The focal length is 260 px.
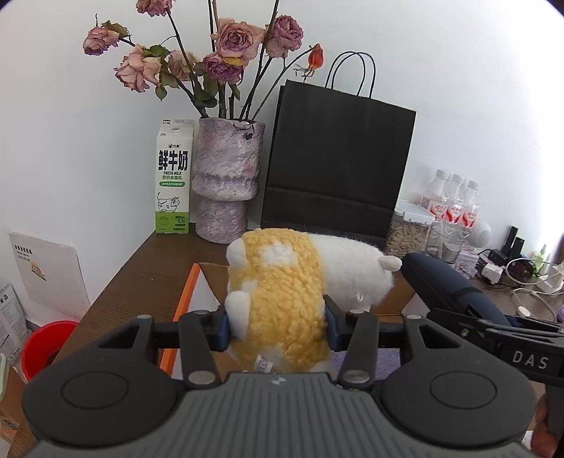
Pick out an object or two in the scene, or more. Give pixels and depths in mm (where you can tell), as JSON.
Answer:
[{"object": "open cardboard box", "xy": [212, 282], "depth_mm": 321}, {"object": "red bucket", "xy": [46, 347]}, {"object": "black paper bag", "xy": [338, 166], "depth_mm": 463}, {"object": "pouch", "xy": [444, 282]}, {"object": "milk carton", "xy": [175, 176], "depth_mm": 477}]

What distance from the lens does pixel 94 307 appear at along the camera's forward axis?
28.8 centimetres

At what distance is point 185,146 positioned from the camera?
1.504 feet

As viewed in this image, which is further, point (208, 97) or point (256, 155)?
point (256, 155)

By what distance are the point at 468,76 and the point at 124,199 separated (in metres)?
0.953

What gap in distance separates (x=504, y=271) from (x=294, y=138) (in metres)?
0.717

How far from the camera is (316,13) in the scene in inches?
16.45

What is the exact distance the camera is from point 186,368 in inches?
2.45

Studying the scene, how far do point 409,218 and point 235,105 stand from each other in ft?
1.307

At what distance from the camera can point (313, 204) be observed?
0.488 metres

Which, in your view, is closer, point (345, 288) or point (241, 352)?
point (241, 352)

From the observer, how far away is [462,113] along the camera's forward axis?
1.640 ft

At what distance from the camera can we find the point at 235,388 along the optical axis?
5.5 centimetres

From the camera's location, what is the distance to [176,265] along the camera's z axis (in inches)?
16.66

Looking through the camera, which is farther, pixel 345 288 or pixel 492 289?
pixel 492 289

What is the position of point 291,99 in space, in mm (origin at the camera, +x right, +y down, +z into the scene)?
(21, -239, 420)

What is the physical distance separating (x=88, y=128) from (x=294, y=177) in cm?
54.9

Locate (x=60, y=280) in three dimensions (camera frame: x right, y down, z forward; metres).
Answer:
(-0.786, 0.159, 0.689)
